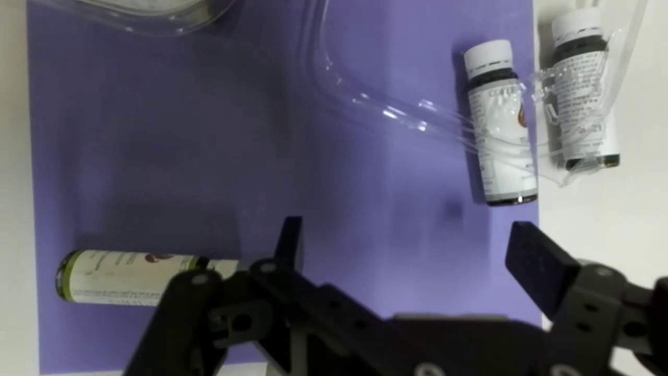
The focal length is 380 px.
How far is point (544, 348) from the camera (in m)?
0.08
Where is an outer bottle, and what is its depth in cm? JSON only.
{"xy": [103, 277], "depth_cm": 17.1}
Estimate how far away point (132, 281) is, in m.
0.17
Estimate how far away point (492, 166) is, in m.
0.19
